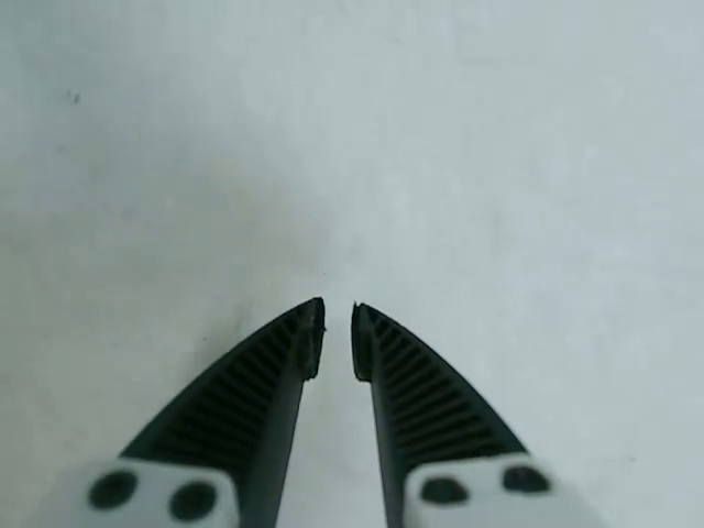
measured depth of the surface at (215,460) ... 8.5 cm
measured depth of the surface at (239,432) ... 9.1 cm
measured depth of the surface at (81,64) ... 13.6 cm
measured depth of the surface at (400,413) ... 9.7 cm
measured depth of the surface at (538,98) ... 13.4 cm
measured depth of the surface at (413,33) ... 13.1 cm
the surface at (465,319) → the surface at (413,33) length ... 8.2 cm
